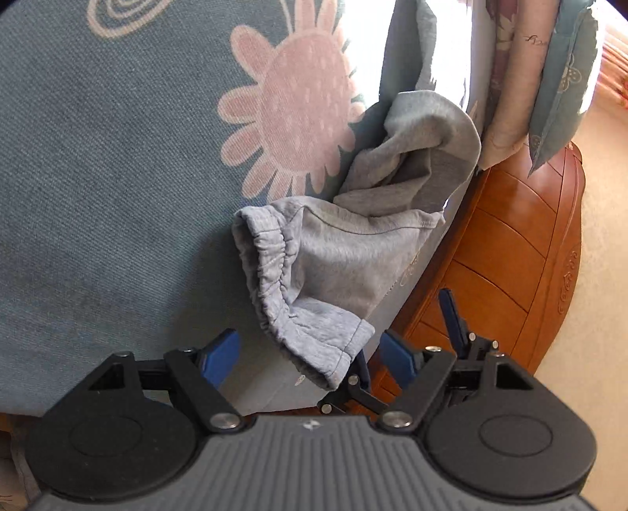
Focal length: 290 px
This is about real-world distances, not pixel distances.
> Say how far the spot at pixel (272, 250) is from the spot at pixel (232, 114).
Around 7.7 cm
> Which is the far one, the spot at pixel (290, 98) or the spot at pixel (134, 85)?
The spot at pixel (290, 98)
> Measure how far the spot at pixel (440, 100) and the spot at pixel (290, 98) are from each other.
Around 12.9 cm
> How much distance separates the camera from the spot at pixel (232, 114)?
Around 12.4 cm
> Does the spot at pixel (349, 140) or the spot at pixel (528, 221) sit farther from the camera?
The spot at pixel (528, 221)
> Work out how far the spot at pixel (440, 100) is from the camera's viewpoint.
Around 19.3 cm
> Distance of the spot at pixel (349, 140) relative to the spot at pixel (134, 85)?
Around 17.2 cm
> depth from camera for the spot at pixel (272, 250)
Around 16.3 cm
